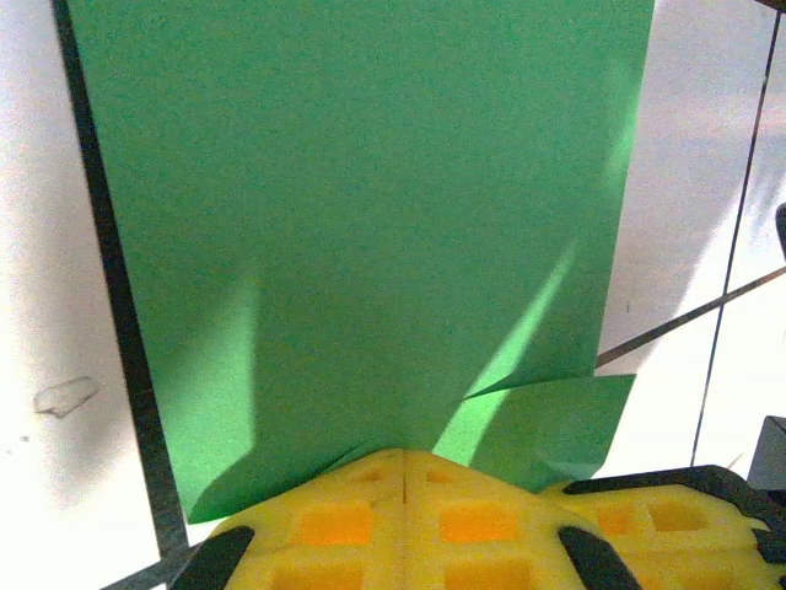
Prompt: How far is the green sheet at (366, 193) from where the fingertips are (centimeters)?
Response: 5.4 cm.

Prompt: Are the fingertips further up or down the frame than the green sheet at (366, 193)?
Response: Down.

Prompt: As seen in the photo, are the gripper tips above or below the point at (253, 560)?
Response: Above.

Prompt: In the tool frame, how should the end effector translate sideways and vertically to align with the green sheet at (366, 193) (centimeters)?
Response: Left by 0.5 cm and up by 5.3 cm.

